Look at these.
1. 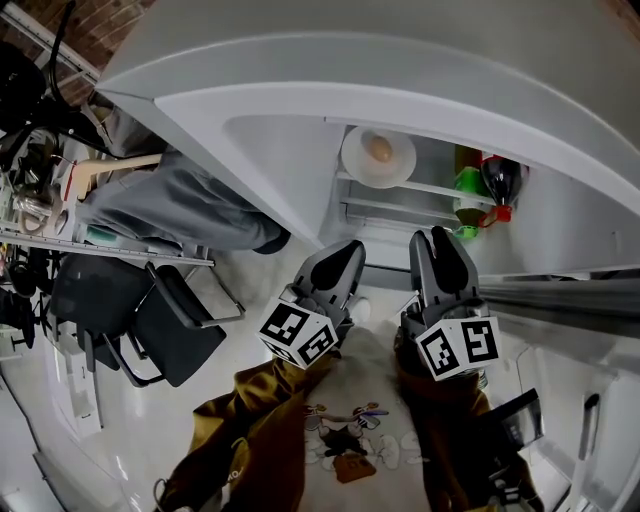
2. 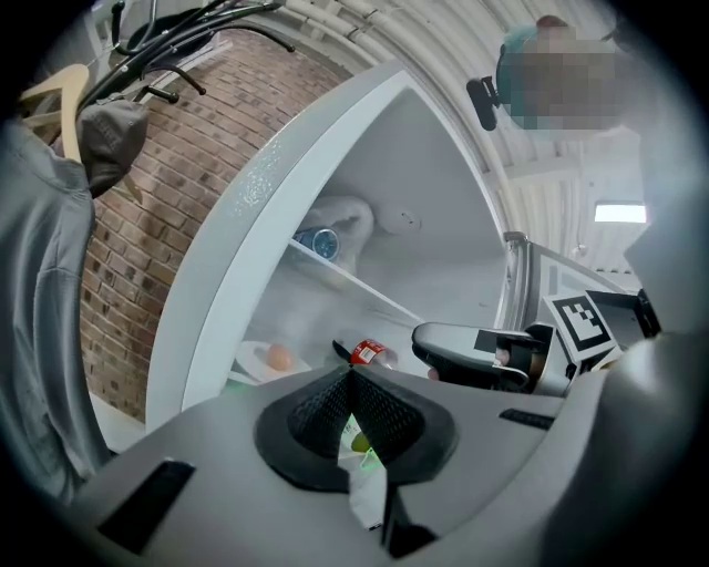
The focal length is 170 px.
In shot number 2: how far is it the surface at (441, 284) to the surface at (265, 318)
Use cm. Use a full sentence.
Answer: The distance separating the surface at (441, 284) and the surface at (265, 318) is roughly 51.3 cm.
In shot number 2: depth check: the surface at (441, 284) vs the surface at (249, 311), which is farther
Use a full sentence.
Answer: Measured from the camera, the farther of the surface at (441, 284) and the surface at (249, 311) is the surface at (441, 284).
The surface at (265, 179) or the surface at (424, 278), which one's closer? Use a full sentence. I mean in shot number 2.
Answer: Comparing the surface at (424, 278) with the surface at (265, 179), the nearer to the camera is the surface at (265, 179).
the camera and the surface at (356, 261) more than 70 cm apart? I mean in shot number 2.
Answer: no
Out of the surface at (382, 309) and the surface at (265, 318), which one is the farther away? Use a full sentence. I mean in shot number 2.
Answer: For the surface at (382, 309) versus the surface at (265, 318), the deeper object is the surface at (382, 309).
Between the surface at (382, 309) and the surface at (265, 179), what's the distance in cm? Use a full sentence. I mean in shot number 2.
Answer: The surface at (265, 179) lies at a distance from the surface at (382, 309) of about 54.0 cm.
